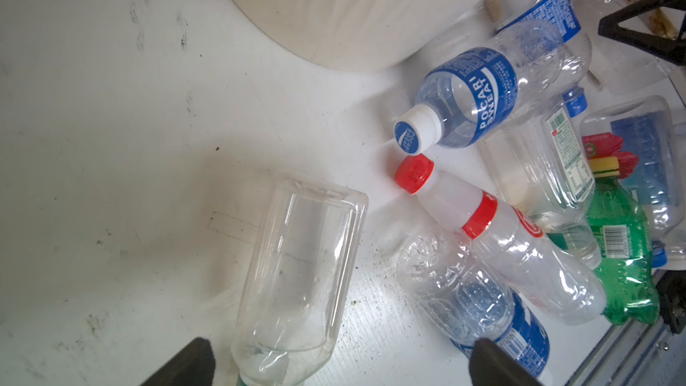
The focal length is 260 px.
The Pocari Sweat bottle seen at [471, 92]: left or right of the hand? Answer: right
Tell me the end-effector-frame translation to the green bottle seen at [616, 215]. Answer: 27.4 centimetres right; 4.2 centimetres down; 16.7 centimetres forward
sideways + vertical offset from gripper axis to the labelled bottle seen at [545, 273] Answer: 16.2 centimetres right; 5.5 centimetres down
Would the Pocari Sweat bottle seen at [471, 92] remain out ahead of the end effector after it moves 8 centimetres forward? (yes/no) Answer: yes
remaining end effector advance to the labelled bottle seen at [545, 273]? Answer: 10.3 centimetres
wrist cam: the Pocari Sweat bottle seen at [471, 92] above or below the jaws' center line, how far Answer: 6.9 centimetres up
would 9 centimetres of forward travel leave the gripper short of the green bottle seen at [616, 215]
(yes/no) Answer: yes
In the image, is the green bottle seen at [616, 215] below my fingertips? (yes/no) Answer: no
